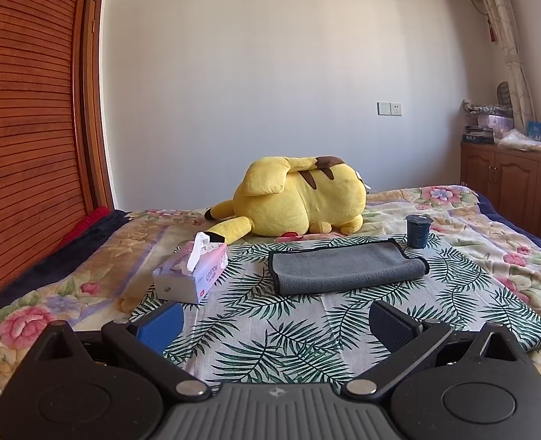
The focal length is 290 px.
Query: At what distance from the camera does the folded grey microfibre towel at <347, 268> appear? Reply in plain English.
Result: That's 52cm.
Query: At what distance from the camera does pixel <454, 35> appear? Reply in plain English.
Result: That's 142cm.
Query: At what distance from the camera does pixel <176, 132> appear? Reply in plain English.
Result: That's 169cm.
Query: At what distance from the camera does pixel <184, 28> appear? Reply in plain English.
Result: That's 148cm.
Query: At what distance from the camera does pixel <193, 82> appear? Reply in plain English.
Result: That's 160cm.
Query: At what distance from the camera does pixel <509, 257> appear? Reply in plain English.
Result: That's 53cm.
